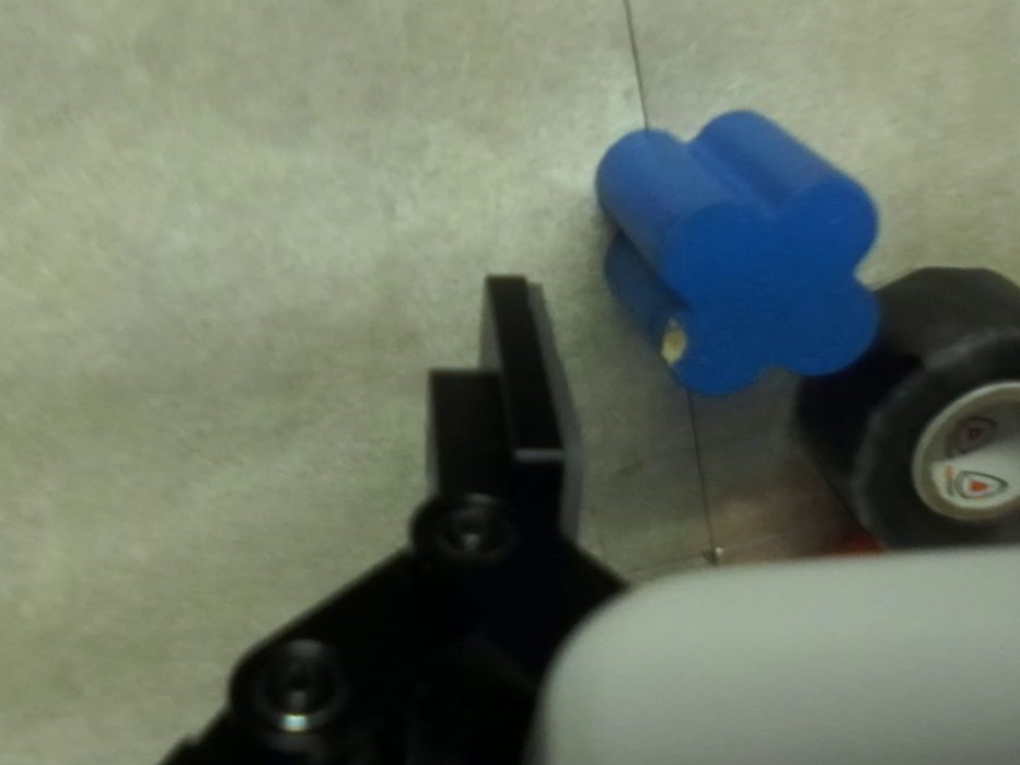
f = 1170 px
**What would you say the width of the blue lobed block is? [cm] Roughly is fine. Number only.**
5

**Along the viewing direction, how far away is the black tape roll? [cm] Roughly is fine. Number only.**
23

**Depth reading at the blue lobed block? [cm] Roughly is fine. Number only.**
19

